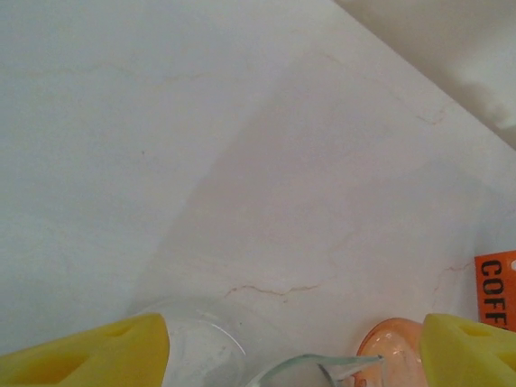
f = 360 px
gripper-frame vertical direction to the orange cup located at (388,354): Down.
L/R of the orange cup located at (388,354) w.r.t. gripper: Right.
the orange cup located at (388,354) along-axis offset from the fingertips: 13.4 cm.
